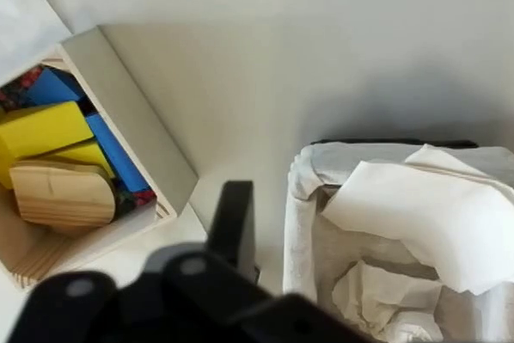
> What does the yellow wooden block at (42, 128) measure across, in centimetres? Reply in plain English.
The width of the yellow wooden block at (42, 128) is 3.2cm.
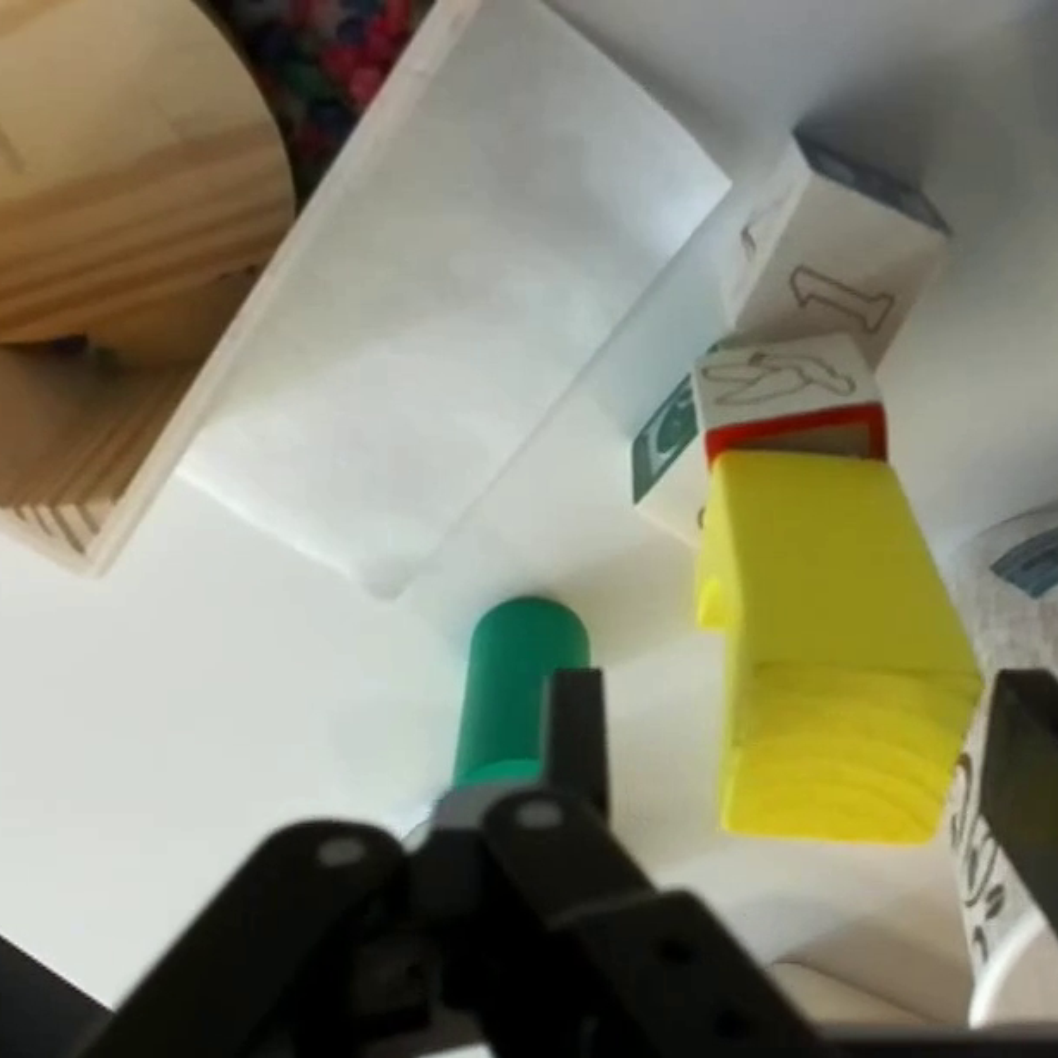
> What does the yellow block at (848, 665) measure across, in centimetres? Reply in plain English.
The width of the yellow block at (848, 665) is 3.1cm.
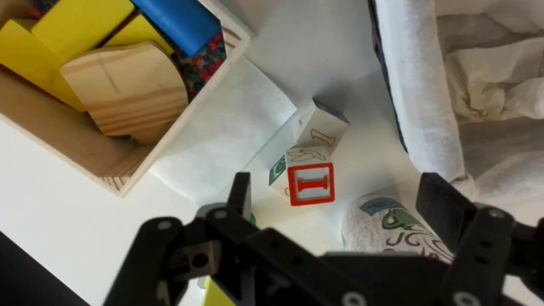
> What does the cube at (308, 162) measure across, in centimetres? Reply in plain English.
The width of the cube at (308, 162) is 2.9cm.
